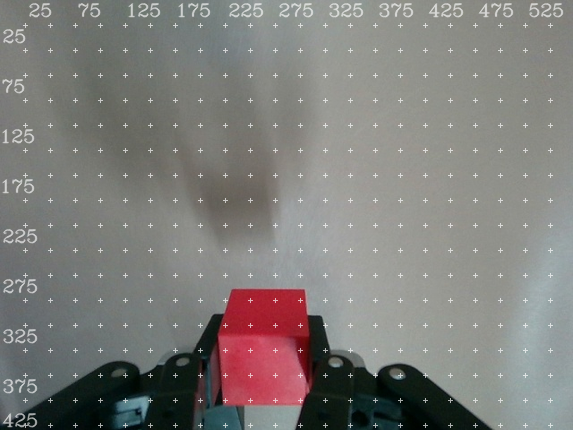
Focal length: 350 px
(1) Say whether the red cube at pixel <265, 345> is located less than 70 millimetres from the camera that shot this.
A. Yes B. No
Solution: B.
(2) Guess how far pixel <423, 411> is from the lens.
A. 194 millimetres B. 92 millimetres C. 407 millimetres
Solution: B.
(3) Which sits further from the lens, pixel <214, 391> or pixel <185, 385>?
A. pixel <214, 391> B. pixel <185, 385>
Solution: A.
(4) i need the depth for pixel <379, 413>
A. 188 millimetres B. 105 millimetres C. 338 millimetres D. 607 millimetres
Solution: B.
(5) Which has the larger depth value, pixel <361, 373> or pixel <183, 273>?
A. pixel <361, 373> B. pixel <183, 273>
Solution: B.
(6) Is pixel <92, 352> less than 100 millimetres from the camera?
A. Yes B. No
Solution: B.
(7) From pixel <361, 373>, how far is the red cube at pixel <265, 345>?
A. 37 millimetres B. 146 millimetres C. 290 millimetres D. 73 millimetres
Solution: A.
